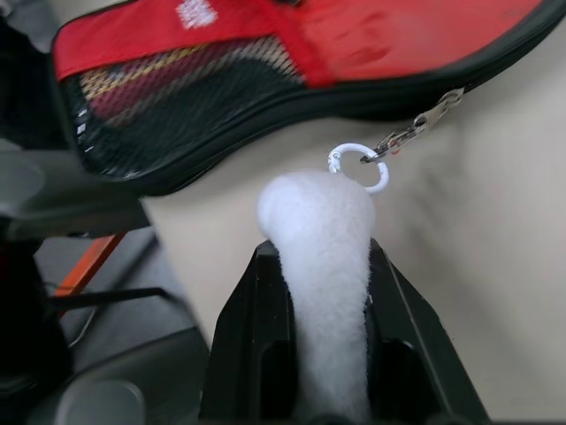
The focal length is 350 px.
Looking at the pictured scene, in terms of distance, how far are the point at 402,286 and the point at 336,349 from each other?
0.02 meters

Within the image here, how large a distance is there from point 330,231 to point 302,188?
0.01 meters

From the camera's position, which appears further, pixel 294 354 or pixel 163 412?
pixel 163 412

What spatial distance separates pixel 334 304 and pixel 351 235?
1.4cm

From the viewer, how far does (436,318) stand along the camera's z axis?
6.2cm

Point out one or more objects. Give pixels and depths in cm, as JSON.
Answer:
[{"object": "white charm", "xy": [320, 266], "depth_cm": 6.5}]

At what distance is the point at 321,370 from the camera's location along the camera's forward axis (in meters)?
0.06

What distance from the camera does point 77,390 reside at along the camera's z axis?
0.28m

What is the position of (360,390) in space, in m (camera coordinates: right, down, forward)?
(0.014, 0.031, 0.061)

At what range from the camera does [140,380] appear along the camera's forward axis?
0.30 metres

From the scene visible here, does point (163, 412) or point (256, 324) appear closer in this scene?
point (256, 324)

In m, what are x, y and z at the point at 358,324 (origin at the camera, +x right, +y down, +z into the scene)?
(0.014, 0.020, 0.062)

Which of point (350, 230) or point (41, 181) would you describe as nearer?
point (350, 230)

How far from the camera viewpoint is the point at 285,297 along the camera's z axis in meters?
0.06

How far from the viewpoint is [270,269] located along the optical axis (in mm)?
70

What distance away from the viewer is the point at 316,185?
2.97 inches

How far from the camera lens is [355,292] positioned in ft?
0.21
